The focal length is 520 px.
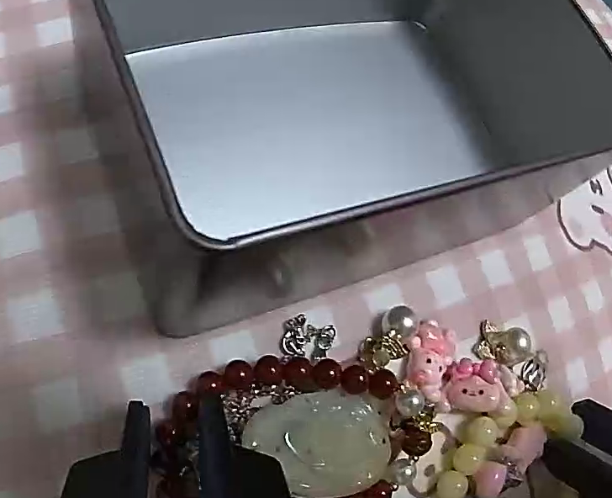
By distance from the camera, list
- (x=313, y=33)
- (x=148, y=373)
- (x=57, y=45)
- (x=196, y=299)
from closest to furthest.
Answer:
(x=196, y=299)
(x=148, y=373)
(x=57, y=45)
(x=313, y=33)

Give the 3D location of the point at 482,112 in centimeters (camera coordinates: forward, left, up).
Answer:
(19.3, -7.2, 5.4)

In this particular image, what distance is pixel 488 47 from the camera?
0.583 ft

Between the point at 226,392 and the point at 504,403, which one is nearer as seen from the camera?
the point at 226,392

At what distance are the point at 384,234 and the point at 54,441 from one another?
3.64 inches

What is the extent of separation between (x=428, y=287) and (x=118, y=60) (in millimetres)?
116

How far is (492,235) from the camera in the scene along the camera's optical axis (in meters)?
0.177

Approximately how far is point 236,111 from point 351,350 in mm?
80

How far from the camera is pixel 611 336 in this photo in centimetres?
18.5

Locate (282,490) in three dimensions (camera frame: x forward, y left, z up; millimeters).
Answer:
(87, 3, -43)

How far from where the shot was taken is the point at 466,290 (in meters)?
0.165

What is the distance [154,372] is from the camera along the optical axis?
125mm

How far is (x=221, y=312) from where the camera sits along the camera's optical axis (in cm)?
11.4

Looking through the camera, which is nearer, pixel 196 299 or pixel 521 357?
pixel 196 299

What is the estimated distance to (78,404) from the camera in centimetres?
11.6

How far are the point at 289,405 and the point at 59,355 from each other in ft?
0.201

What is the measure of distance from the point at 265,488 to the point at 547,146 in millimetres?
148

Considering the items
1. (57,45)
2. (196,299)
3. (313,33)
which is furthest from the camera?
(313,33)

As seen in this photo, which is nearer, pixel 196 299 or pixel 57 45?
pixel 196 299

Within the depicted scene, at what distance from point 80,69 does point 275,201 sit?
0.248 feet

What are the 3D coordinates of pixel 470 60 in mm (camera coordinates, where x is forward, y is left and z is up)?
(189, -68, 74)

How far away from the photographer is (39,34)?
0.149m

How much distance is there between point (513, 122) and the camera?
18.0cm
